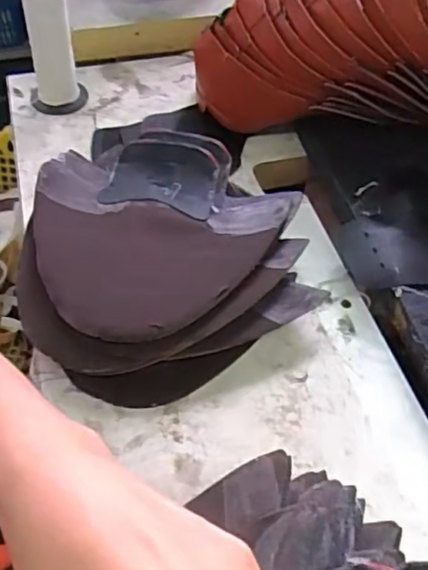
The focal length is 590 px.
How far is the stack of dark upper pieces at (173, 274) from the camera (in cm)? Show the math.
Endpoints: (52, 358), (297, 192)
True span ≈ 22.9 cm
Apparent span = √((297 - 52)² + (358 - 192)²) = 296 px
Distance = focal length · true span / apparent span = 590 · 22.9 / 296 = 45.6 cm
